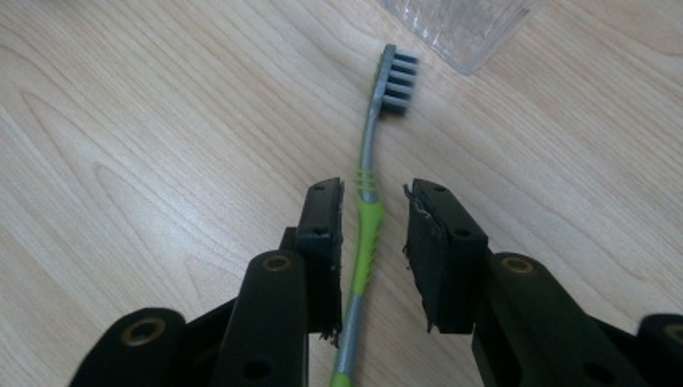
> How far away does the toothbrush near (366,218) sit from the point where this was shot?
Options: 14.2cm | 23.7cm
14.2cm
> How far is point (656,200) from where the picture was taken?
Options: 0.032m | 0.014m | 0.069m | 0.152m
0.152m
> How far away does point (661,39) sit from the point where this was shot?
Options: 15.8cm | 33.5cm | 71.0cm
15.8cm
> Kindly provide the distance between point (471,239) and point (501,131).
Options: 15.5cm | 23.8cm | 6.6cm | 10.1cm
10.1cm
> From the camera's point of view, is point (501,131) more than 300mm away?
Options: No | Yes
No
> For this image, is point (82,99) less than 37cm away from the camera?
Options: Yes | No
Yes
